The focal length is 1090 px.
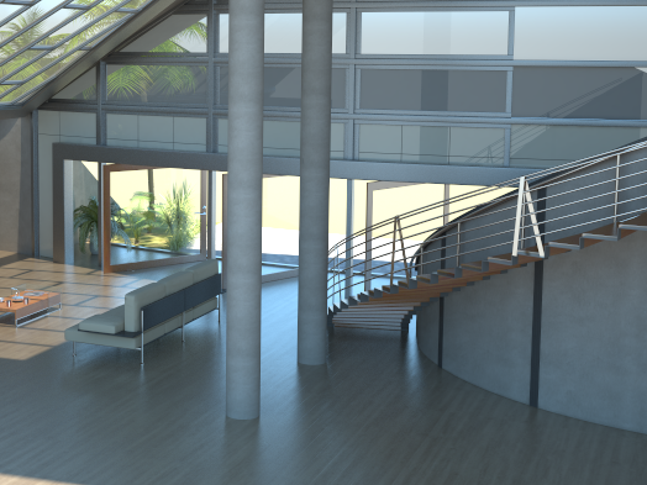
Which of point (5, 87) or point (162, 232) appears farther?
point (162, 232)

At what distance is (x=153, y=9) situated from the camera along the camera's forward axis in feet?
57.8

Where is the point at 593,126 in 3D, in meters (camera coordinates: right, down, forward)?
(4.02, -1.75, 16.81)

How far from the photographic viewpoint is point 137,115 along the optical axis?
19.3 m

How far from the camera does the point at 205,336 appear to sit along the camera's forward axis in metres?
15.5

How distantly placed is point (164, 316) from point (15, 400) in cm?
267

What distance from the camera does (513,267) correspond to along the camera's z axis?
40.9ft

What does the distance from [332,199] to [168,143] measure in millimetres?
11480

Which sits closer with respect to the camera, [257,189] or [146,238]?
[257,189]

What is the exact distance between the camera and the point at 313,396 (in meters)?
13.0

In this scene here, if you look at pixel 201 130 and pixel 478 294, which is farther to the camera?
pixel 201 130

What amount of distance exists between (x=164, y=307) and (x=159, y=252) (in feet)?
19.4

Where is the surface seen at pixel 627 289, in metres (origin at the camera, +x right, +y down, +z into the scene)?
(3.19, 0.48, 12.00)

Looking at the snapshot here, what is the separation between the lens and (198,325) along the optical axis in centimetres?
1608

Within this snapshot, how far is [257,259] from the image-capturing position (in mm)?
11852

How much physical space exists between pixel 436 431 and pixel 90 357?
15.9 feet

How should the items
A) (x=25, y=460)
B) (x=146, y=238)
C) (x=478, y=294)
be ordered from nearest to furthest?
(x=25, y=460) → (x=478, y=294) → (x=146, y=238)

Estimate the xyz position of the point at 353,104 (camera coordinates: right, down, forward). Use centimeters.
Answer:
(48, -222, 1763)

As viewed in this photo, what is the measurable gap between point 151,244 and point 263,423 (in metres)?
8.76

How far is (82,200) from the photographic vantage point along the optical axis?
74.0 ft

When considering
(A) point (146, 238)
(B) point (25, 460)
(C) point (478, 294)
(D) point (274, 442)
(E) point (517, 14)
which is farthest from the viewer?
(A) point (146, 238)

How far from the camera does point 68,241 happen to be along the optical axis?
66.6 feet

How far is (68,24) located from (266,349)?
594 cm
